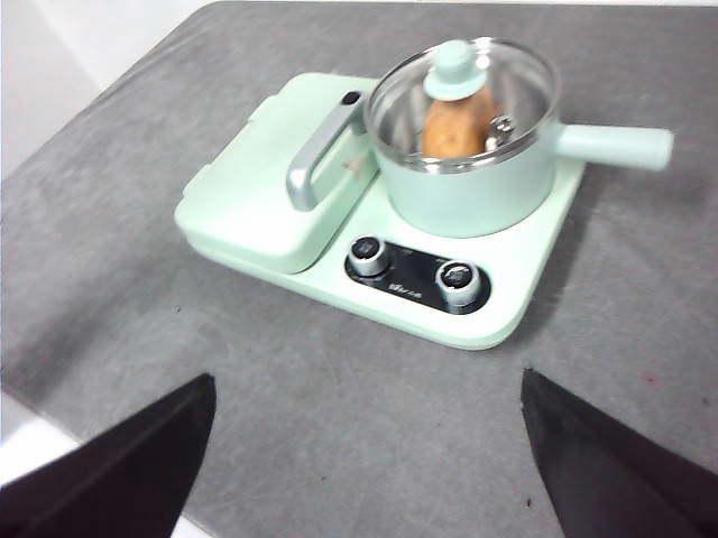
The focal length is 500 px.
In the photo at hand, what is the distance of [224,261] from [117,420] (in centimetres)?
18.0

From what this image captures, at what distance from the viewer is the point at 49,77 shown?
1.385 meters

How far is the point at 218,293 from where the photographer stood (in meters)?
0.548

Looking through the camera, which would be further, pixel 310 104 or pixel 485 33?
pixel 485 33

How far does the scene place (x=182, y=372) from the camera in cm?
49.7

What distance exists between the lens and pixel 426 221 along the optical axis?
43.8 cm

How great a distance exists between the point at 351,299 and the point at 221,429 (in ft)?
0.540

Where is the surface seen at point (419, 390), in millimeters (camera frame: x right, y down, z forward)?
(43, 104, 427)

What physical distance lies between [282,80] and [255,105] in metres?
0.064

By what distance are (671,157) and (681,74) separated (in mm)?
136

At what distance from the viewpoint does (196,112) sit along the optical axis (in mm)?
780

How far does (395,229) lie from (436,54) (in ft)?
0.499

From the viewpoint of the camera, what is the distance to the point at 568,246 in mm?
475

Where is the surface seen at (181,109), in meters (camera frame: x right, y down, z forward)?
(-0.294, -0.249, 0.799)

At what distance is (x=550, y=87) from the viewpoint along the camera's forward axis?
394 mm

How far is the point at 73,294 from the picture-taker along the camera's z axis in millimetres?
603

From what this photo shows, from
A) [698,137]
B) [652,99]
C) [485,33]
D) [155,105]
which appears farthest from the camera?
[155,105]

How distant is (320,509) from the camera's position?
0.390m

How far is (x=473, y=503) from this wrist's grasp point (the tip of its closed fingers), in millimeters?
291

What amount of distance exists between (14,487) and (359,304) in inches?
14.12

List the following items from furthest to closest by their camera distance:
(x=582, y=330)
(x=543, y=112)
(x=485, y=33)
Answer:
1. (x=485, y=33)
2. (x=582, y=330)
3. (x=543, y=112)

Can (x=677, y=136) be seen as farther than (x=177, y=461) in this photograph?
Yes

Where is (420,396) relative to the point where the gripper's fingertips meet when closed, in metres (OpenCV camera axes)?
(0.043, 0.079, 0.300)

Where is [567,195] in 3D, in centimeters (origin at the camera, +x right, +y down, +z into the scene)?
(17.3, -6.3, 44.2)

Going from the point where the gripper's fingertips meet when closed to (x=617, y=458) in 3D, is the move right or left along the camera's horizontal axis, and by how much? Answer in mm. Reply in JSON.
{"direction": "right", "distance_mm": 39}

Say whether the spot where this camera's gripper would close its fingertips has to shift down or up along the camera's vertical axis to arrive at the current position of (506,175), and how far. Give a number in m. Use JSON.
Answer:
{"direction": "up", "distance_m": 0.100}
